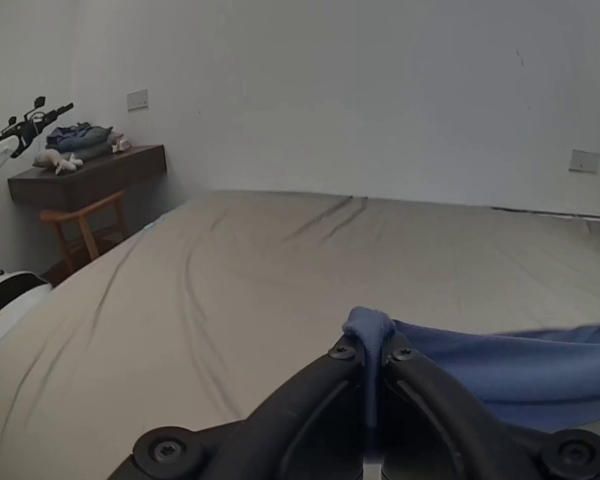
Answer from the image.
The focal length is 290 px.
The depth of pixel <138, 328> is 0.536 metres.
The depth of pixel <137, 340> is 0.507 metres.
The depth of pixel <120, 213> is 1.304 metres.
The depth of pixel <316, 273> is 0.694 metres.
